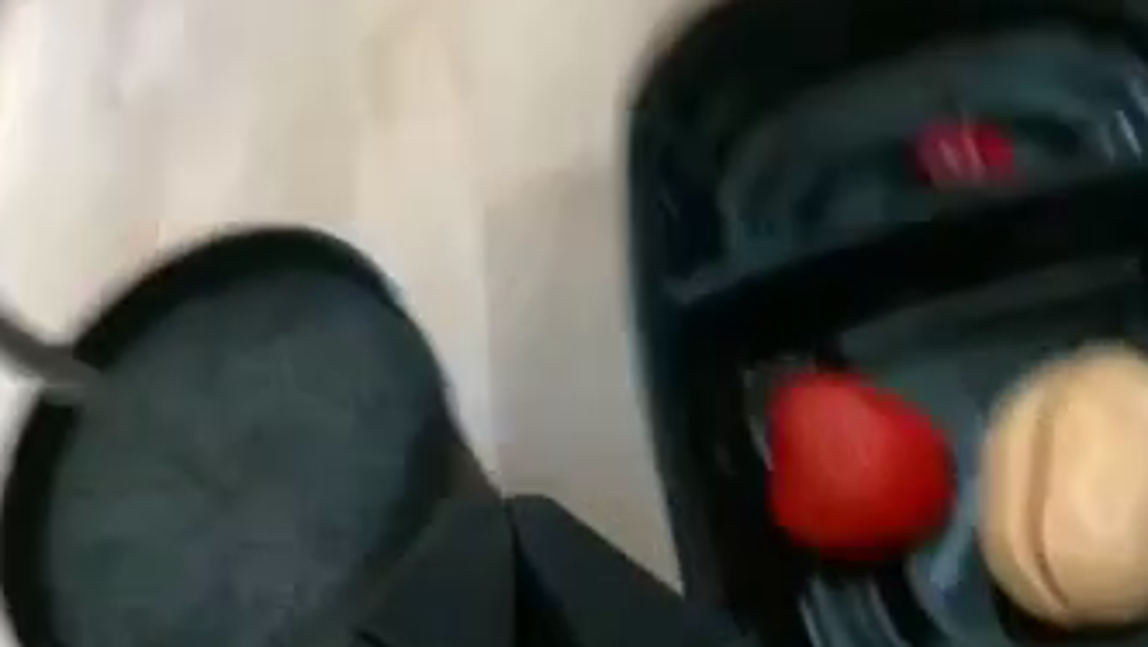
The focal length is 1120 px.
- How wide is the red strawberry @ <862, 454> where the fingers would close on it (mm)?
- 39 mm
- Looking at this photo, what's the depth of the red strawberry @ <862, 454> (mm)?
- 255 mm
